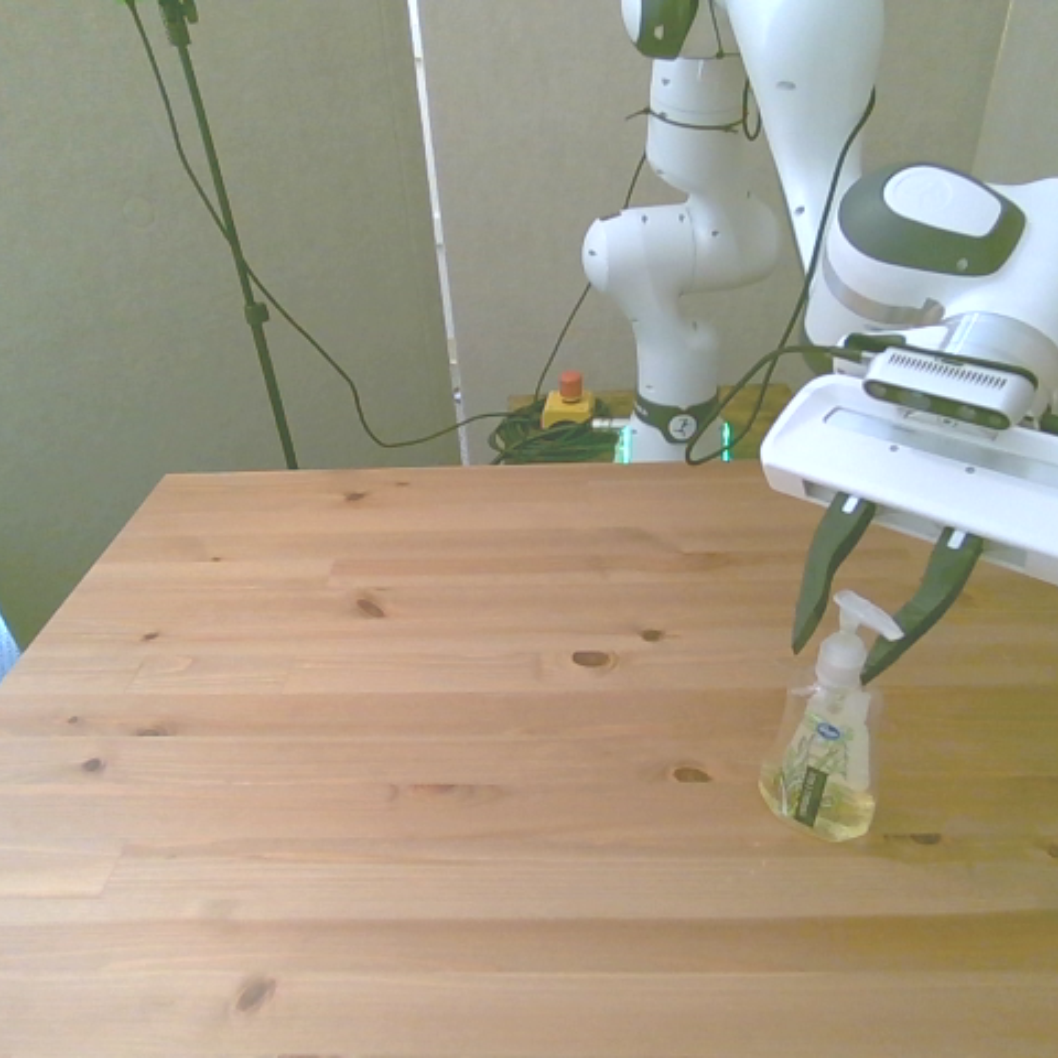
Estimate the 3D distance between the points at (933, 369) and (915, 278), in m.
0.064
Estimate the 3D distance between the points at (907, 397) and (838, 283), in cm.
9.6
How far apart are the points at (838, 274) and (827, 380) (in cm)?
7.3
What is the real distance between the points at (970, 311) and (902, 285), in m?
0.044
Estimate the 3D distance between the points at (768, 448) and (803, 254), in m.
0.223
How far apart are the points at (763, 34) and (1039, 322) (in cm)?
30.9
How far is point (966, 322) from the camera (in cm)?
51.4
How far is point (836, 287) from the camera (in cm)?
57.6
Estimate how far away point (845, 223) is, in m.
0.547
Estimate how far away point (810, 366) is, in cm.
66.3
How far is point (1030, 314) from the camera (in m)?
0.503
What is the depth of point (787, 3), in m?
0.622
